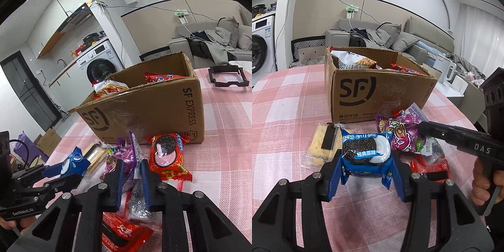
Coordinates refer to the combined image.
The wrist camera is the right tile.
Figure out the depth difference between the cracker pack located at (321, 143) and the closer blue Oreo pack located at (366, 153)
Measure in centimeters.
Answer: Roughly 9.2 cm
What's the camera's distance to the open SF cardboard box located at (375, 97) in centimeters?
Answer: Roughly 24.0 cm
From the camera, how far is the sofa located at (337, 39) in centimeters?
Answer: Roughly 117.2 cm
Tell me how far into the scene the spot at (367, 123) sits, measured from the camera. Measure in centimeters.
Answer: Roughly 28.4 cm
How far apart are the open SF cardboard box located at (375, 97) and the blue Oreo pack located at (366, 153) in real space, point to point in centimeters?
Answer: Roughly 16.1 cm
